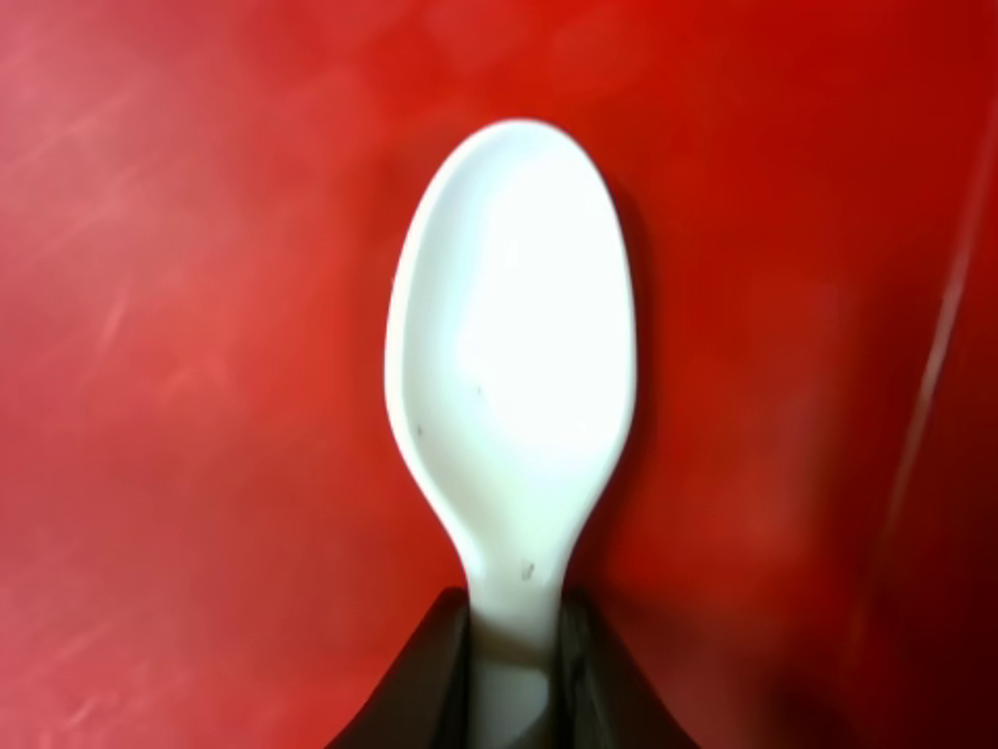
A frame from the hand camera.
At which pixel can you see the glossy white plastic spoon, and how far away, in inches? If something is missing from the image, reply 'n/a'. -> (516, 354), 4 in
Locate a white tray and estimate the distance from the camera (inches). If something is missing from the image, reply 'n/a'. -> n/a
